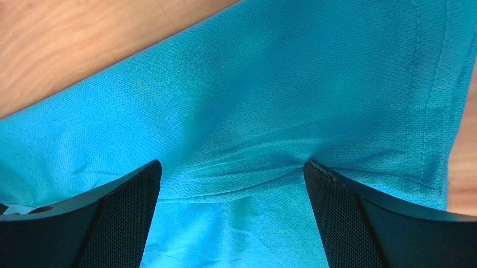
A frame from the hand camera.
- Before grasping the cloth @ [280, 100], does the gripper need to go left?
- nope
